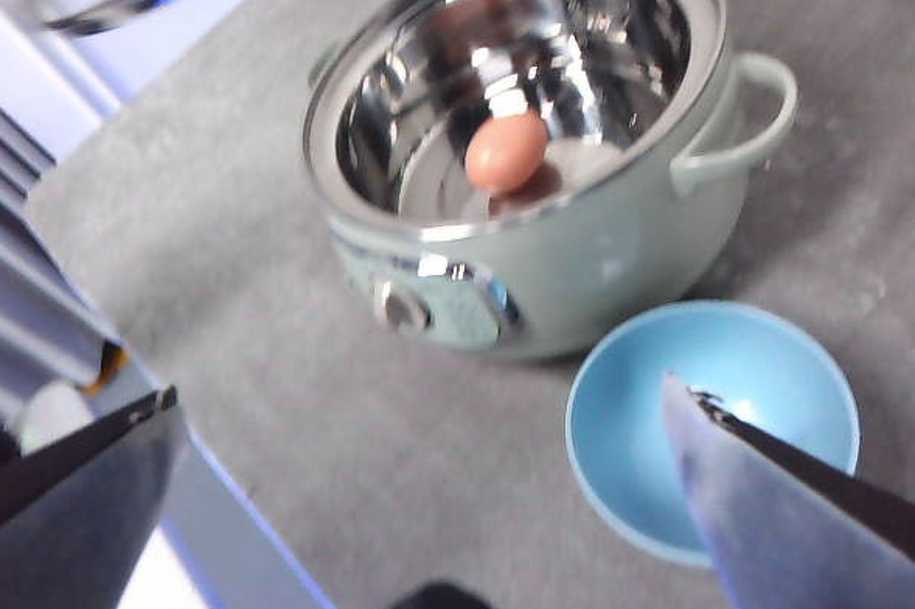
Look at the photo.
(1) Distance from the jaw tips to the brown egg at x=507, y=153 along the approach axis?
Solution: 0.300 meters along the approach axis.
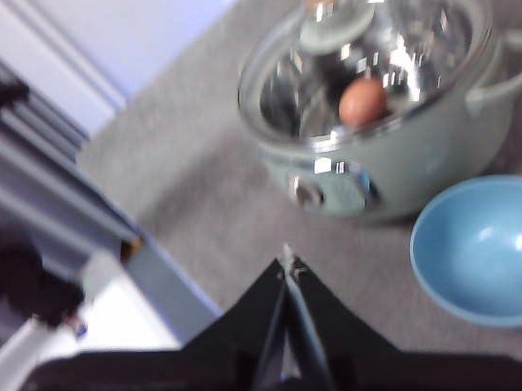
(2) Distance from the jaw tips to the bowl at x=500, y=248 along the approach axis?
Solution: 0.196 meters along the approach axis.
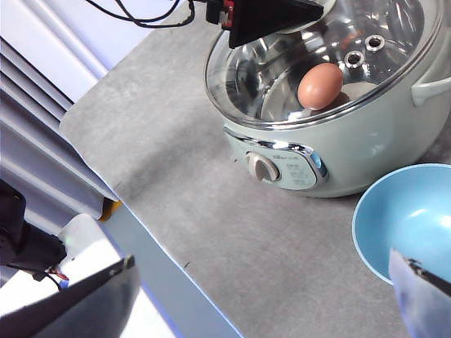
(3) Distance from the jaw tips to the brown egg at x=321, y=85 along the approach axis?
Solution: 0.301 meters along the approach axis.
